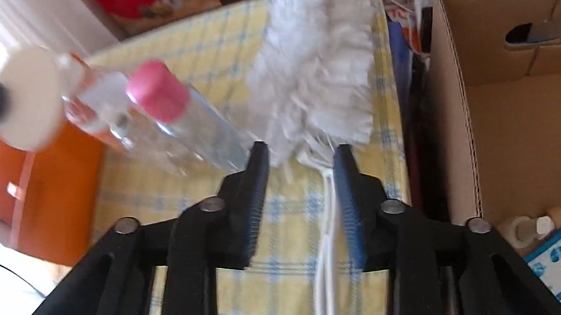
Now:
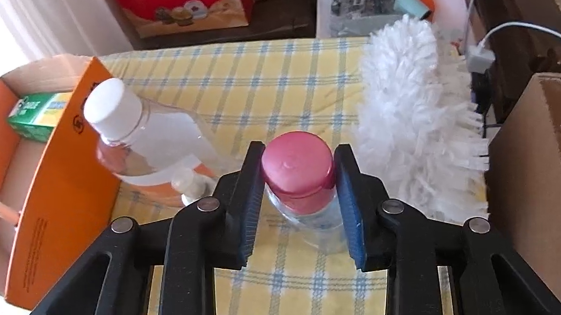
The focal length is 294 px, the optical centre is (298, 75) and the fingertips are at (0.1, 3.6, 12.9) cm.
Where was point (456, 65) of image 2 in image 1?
out of view
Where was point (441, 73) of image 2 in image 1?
[329, 2]
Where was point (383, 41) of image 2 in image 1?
out of view
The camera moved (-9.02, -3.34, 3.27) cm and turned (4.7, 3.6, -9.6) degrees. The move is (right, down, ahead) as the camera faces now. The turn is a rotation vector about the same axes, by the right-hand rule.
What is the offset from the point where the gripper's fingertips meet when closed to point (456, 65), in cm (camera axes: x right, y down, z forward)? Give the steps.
Same point in image 1: out of view, so can't triangulate
Depth ≈ 22.2 cm
Right of the camera ≈ 13.4 cm
Down from the camera ≈ -0.8 cm
From the fingertips = (right, down, depth) - fingertips = (13.4, -0.8, 22.2) - (0.1, 3.6, 12.9) = (13.3, -4.4, 9.3) cm
Between the fingers? no
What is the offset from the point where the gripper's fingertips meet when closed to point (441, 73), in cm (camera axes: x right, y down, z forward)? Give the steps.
Same point in image 1: (329, 2)
Lens distortion: too large to triangulate
Depth ≈ 20.6 cm
Right of the camera ≈ 11.0 cm
Down from the camera ≈ -0.1 cm
From the fingertips = (right, down, depth) - fingertips = (11.0, -0.1, 20.6) - (0.1, 3.6, 12.9) = (10.9, -3.7, 7.7) cm
Between the fingers? no
